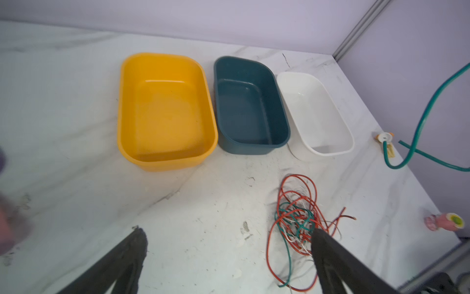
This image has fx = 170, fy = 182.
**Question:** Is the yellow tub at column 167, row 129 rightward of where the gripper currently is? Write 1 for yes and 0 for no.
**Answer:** 0

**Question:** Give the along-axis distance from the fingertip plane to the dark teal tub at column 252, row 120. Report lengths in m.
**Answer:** About 0.351 m.

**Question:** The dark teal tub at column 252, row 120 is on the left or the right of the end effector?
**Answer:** Right.

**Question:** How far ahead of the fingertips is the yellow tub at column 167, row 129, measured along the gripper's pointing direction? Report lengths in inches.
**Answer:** About 10.7 in.

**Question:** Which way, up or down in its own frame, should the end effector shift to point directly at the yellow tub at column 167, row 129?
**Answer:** Down.

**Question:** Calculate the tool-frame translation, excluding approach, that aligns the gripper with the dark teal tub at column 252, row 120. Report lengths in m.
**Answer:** 0.061 m to the right and 0.054 m down.

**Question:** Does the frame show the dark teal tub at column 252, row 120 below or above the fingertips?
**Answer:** Above.

